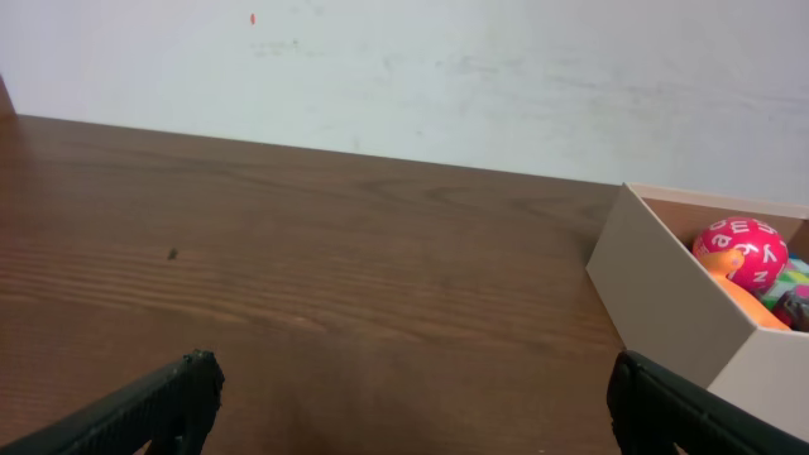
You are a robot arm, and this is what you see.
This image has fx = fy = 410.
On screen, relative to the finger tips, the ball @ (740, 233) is higher.
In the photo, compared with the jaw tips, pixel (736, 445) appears lower.
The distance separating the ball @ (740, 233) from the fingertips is 14 inches.
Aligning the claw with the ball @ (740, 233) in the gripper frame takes 11 inches right and 3 inches down.
